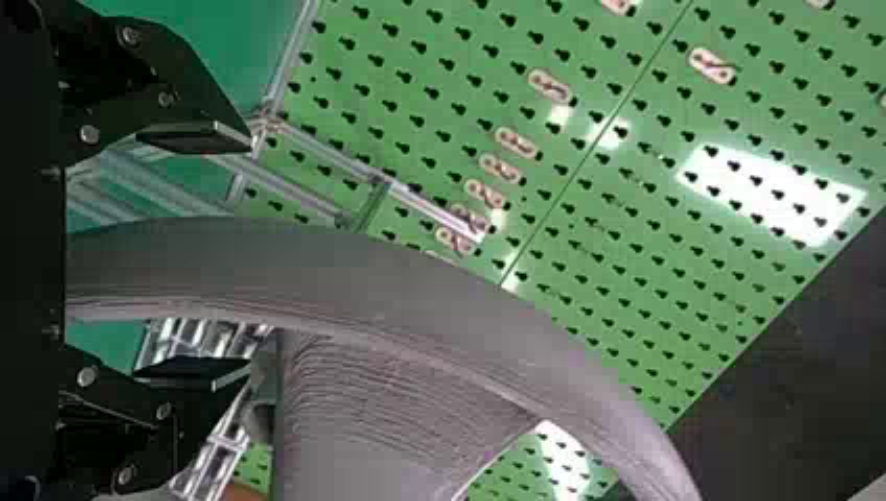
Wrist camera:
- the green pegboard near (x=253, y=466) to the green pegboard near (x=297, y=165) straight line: 69.2 centimeters
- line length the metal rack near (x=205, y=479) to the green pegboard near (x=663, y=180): 98.2 centimeters
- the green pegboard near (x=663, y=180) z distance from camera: 76.4 centimeters
